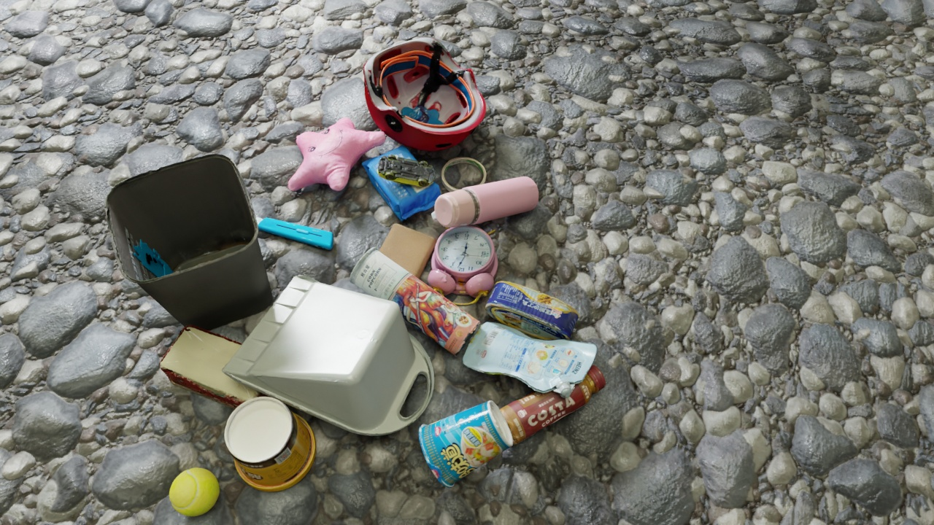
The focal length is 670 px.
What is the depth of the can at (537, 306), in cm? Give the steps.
Endpoints: (489, 296), (574, 328)
Actual span ~ 14.9 cm
Span in the image = sqrt((574 - 489)**2 + (328 - 296)**2) = 91 px
Distance = focal length * actual span / span in the image = 670 * 14.9 / 91 = 109.7 cm
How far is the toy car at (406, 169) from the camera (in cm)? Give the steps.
Endpoints: (377, 165), (435, 176)
Actual span ~ 10.5 cm
Span in the image = sqrt((435 - 377)**2 + (176 - 165)**2) = 59 px
Distance = focal length * actual span / span in the image = 670 * 10.5 / 59 = 119.2 cm
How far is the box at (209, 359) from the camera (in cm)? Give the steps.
Endpoints: (163, 356), (259, 394)
Actual span ~ 15.8 cm
Span in the image = sqrt((259 - 163)**2 + (394 - 356)**2) = 103 px
Distance = focal length * actual span / span in the image = 670 * 15.8 / 103 = 102.8 cm
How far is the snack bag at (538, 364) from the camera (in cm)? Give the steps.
Endpoints: (466, 345), (588, 372)
Actual span ~ 19.4 cm
Span in the image = sqrt((588 - 466)**2 + (372 - 345)**2) = 125 px
Distance = focal length * actual span / span in the image = 670 * 19.4 / 125 = 104.0 cm
